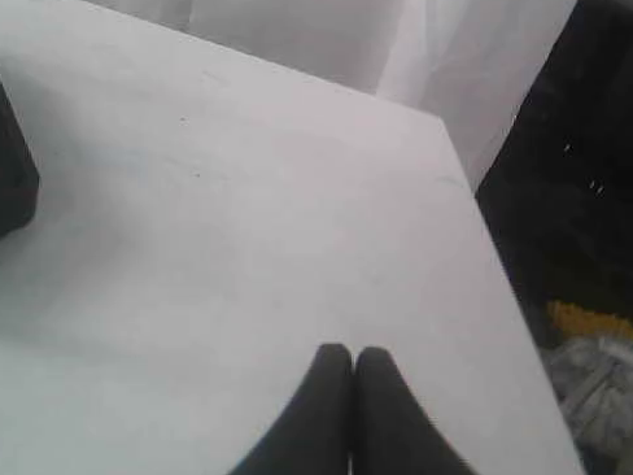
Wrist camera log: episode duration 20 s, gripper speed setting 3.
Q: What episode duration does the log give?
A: 20 s
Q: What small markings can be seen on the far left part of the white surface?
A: A few small dark specks
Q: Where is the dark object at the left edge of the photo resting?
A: It is on the white tabletop.
Q: I want to know how far the spot at pixel 305,295 is from the camera. In inches, please.
A: 16 in
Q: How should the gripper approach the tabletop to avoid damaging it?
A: Slowly, without pressing or scraping
Q: From where the camera stands, is the spot at pixel 167,305 or the table at 266,265 closer?
A: the spot at pixel 167,305
Q: please estimate depth for the spot at pixel 300,336
In inches, please.
A: 15 in
Q: depth from camera for the spot at pixel 518,183
In inches, please.
A: 59 in
